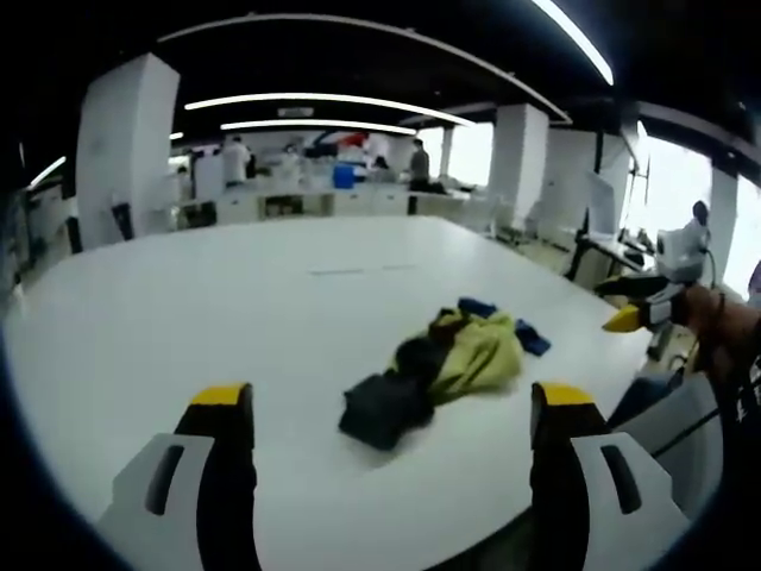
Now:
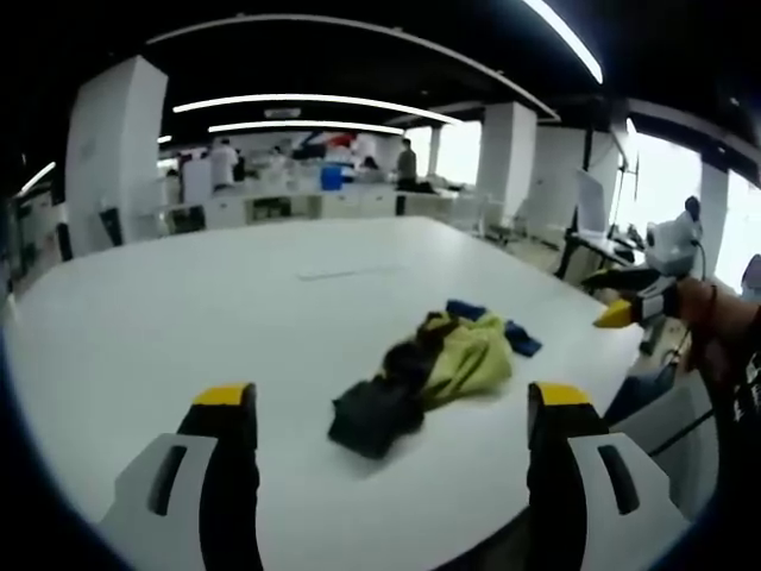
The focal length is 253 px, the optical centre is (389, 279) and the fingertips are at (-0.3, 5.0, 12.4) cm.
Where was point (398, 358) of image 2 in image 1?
[410, 353]
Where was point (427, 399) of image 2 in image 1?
[438, 393]
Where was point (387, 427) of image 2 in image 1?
[397, 420]
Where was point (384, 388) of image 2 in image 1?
[396, 382]
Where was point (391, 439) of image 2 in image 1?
[401, 432]
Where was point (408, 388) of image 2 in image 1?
[419, 382]
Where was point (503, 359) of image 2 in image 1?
[513, 357]
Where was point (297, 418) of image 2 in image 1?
[308, 410]
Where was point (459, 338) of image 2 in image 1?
[470, 334]
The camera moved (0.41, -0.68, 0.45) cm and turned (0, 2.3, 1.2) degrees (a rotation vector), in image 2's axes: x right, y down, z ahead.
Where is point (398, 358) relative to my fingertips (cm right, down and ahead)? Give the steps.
Same point in image 1: (410, 353)
Lens distortion: small
Without the rotation = (410, 353) rotated by (0, -2.3, -1.2) degrees = (401, 352)
Disparity in y = 352 - 358 = -6 px, too small to triangulate
Depth by eye ≈ 28.9 cm
Right of the camera ≈ 1.1 cm
Down from the camera ≈ 9.3 cm
Offset = (right, down, depth) - fingertips = (1.1, 9.3, 28.9) - (-0.3, 5.0, 12.4) = (1.4, 4.3, 16.5) cm
Between the fingers? no
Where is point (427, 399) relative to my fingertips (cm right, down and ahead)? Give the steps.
Same point in image 1: (438, 393)
Lens distortion: small
Without the rotation = (438, 393) rotated by (0, -2.3, -1.2) degrees = (430, 391)
Disparity in y = 391 - 399 = -8 px, too small to triangulate
Depth by eye ≈ 27.3 cm
Right of the camera ≈ 4.4 cm
Down from the camera ≈ 14.1 cm
Offset = (right, down, depth) - fingertips = (4.4, 14.1, 27.3) - (-0.3, 5.0, 12.4) = (4.7, 9.1, 14.9) cm
Between the fingers? no
